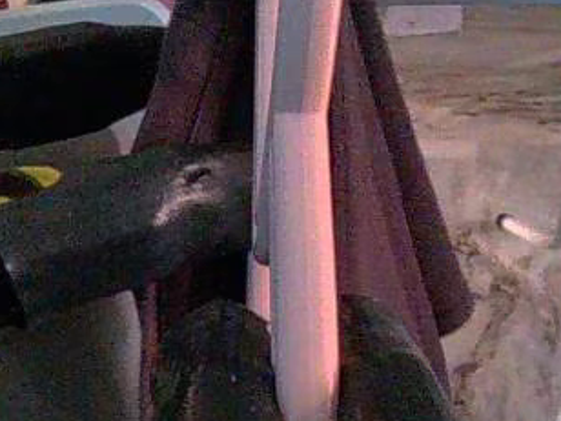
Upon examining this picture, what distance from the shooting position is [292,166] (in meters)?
0.083

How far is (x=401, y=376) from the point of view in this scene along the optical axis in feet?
0.237

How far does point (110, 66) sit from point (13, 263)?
0.066 m

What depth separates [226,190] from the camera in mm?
127

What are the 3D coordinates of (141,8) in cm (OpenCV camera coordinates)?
(-11.8, -16.9, 63.2)

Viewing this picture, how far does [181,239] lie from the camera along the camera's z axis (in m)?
0.124

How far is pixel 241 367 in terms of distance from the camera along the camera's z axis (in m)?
0.072

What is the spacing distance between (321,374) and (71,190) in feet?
0.218

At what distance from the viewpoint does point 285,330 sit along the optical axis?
75mm

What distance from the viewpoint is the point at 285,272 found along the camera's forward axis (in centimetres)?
7.9

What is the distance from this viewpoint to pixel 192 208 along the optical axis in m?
0.124

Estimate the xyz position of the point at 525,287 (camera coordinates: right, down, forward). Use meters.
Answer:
(0.369, 0.117, 1.144)

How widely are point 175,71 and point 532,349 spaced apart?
100.4cm

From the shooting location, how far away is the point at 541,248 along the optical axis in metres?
1.202

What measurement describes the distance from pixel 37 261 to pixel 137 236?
1.7cm

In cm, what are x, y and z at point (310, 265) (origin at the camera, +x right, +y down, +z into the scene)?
(0.3, 0.6, 7.8)

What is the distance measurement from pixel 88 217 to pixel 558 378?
0.999 meters
